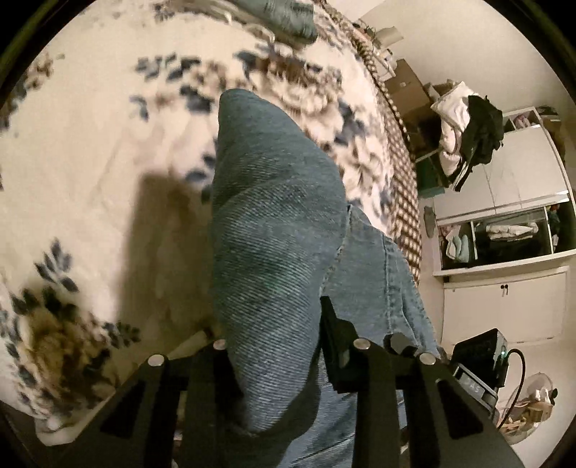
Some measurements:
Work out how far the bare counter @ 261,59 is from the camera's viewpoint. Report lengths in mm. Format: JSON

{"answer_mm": null}

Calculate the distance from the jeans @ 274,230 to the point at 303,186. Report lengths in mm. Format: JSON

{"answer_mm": 27}

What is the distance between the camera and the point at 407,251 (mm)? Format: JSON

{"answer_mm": 446}

